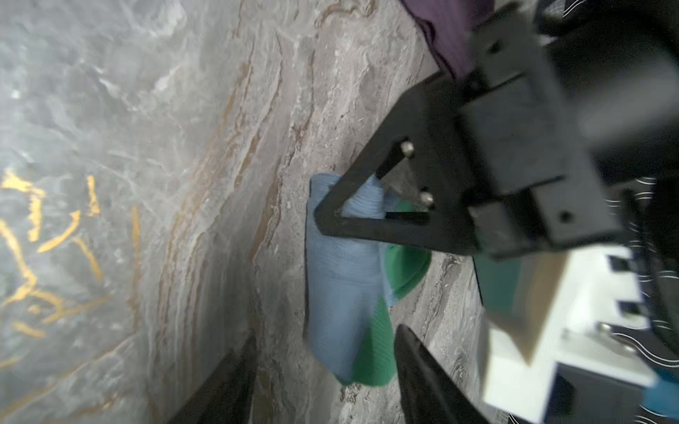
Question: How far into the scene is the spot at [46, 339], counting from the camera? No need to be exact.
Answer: 9 cm

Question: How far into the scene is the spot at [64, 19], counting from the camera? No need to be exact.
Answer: 8 cm

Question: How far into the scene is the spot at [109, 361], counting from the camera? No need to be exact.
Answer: 10 cm

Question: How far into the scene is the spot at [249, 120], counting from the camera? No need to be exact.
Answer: 13 cm

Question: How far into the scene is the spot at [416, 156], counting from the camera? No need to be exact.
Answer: 9 cm

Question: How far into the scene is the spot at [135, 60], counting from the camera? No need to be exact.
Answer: 10 cm

